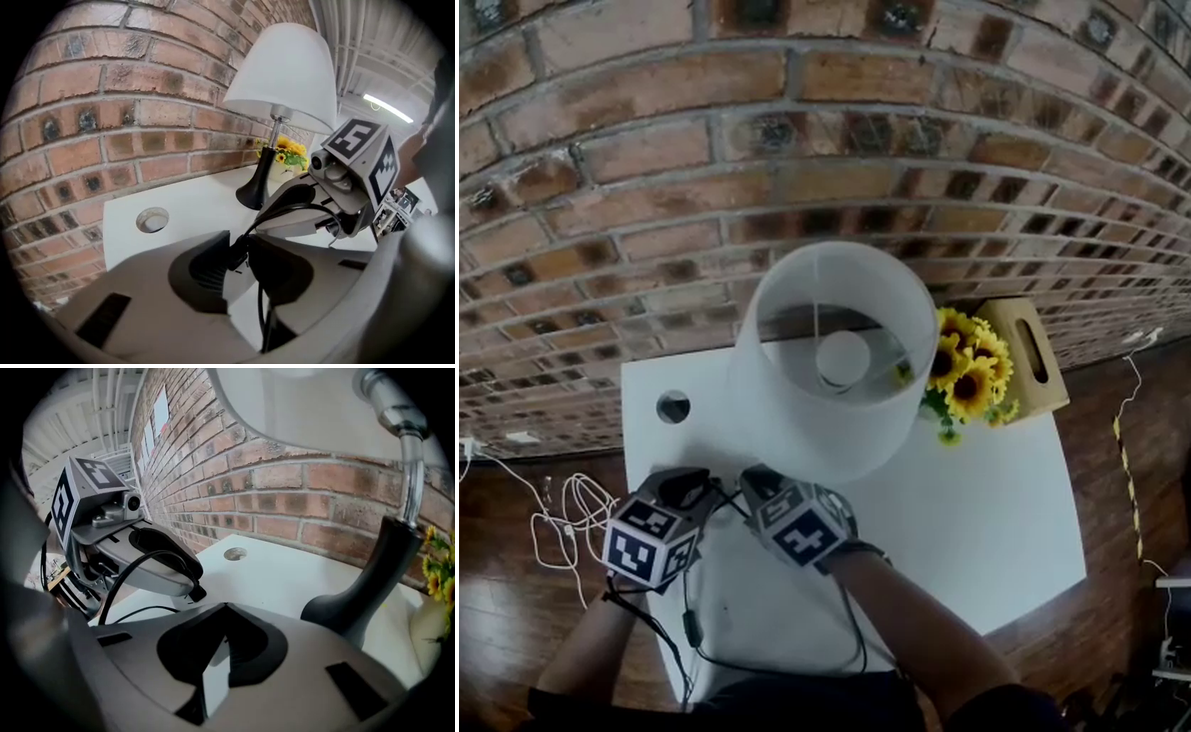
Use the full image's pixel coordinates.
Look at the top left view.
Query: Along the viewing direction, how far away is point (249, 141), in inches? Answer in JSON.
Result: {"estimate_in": 16.8}
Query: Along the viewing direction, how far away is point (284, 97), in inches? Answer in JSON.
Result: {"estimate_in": 3.6}
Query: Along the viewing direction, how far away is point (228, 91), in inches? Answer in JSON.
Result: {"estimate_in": 5.4}
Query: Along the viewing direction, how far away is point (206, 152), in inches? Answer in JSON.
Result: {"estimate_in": 11.6}
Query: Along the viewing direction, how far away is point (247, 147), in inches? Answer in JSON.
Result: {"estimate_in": 16.9}
